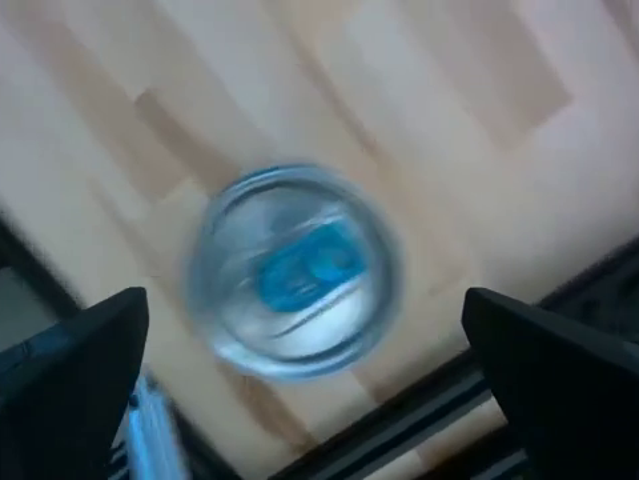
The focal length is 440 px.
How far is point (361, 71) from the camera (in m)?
0.219
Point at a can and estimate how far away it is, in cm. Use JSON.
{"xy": [294, 287], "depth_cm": 24.5}
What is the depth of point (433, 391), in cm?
24.6
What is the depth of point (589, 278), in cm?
23.1
